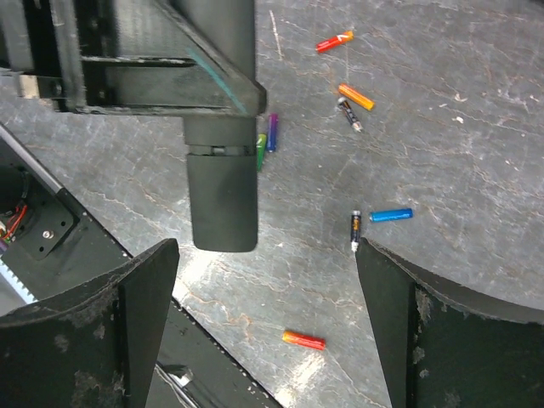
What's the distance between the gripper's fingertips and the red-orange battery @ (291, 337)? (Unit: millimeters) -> 225 mm
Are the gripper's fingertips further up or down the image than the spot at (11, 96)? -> down
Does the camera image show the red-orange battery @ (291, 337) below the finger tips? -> yes
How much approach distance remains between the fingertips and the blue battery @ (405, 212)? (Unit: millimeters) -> 126 mm
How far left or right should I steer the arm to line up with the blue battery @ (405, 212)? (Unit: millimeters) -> right 141 mm
